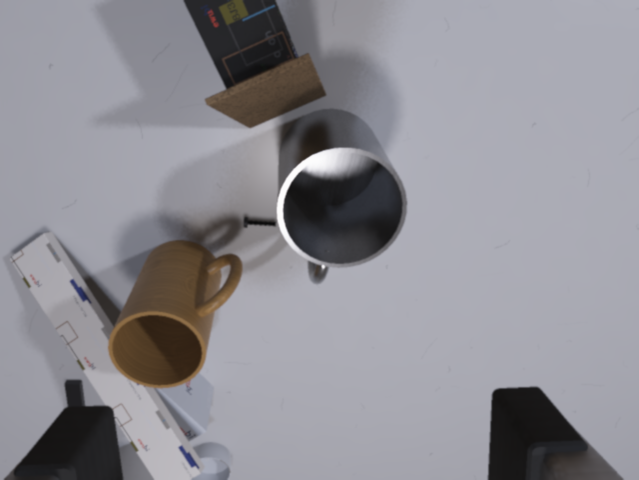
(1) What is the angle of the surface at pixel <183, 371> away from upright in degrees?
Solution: 0
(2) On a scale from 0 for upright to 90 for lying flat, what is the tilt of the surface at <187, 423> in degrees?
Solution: 89
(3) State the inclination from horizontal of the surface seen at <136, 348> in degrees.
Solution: 90
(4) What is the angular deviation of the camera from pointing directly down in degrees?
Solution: 27
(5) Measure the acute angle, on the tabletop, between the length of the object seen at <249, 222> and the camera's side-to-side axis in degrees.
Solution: 6
